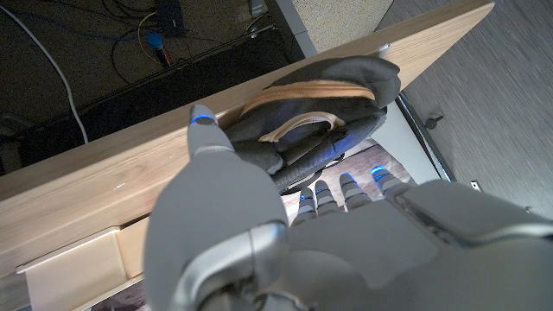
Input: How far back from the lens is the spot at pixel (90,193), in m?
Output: 0.226 m
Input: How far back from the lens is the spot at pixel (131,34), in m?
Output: 0.907 m
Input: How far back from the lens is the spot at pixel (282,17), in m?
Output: 0.841 m
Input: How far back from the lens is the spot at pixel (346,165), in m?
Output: 0.853 m
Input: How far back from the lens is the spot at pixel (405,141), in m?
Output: 1.843 m
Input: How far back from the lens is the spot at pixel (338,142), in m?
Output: 0.192 m
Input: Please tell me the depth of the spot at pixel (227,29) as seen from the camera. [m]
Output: 1.051 m
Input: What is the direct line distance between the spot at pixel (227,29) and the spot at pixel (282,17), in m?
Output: 0.371 m
